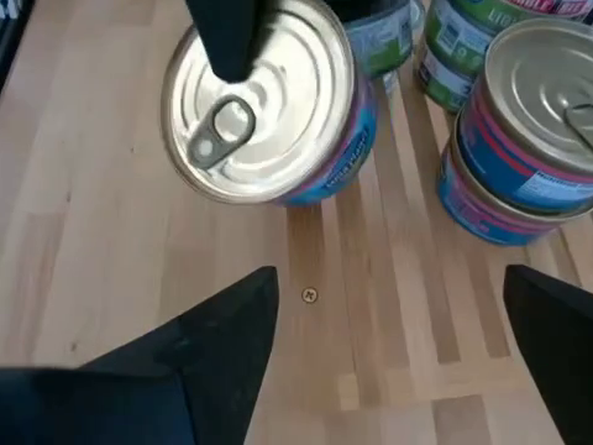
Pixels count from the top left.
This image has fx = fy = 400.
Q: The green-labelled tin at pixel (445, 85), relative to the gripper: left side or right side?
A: right
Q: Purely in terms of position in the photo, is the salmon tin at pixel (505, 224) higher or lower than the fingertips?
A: higher
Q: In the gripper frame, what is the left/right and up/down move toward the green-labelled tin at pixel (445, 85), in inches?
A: 2 inches to the right, 2 inches up
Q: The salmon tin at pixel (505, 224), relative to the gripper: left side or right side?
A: right
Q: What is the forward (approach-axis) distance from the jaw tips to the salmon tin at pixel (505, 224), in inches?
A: 4 inches
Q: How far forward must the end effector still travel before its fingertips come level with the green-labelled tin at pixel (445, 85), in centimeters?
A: 18 centimeters
